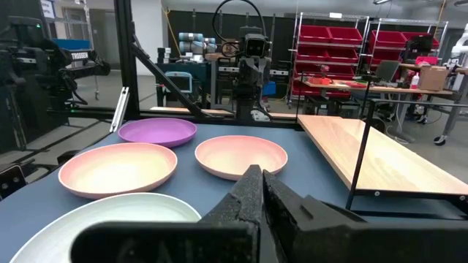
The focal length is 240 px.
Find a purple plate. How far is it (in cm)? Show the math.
Location: (166, 131)
Edge pixels: (119, 129), (194, 134)
Apparent span = sqrt((194 - 119)**2 + (134 - 129)**2) = 75 px
Physical span ~ 19.1 cm
Distance = focal length * physical span / apparent span = 240 * 19.1 / 75 = 61.1 cm
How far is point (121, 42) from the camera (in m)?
0.663
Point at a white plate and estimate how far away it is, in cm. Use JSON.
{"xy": [139, 207], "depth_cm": 33.9}
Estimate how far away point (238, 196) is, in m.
0.073
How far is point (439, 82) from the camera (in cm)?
274.7
